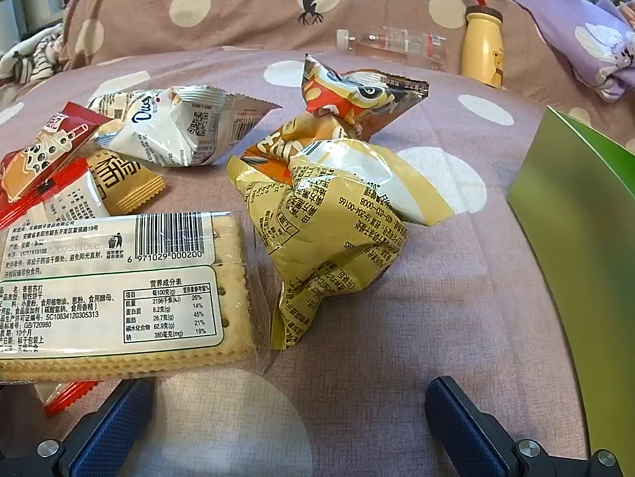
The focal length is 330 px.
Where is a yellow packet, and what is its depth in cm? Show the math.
Position in the image: (329, 234)
Endpoints: (267, 250), (397, 216)
Size in the image = sqrt((397 - 267)^2 + (250 - 216)^2) = 134 px
Physical size: about 4.1 cm
Depth = focal length * physical size / size in the image = 330 * 4.1 / 134 = 10.1 cm
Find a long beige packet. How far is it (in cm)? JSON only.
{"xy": [144, 293], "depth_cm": 9.9}
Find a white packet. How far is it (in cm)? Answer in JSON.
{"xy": [180, 124], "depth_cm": 13.9}
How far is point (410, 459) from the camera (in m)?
0.09
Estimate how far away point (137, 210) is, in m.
0.16
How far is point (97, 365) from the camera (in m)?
0.09
